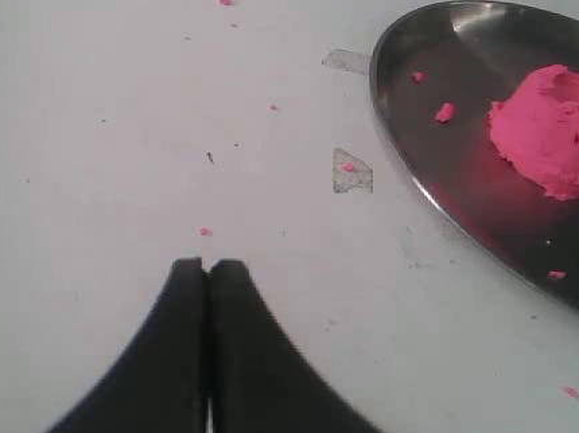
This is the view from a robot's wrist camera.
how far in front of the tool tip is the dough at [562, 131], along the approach Roughly 20.8 cm ahead of the tips.
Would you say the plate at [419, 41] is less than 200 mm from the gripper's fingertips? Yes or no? no
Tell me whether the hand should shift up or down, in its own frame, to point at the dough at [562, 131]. Move down.
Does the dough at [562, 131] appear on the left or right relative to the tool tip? The dough at [562, 131]? right.
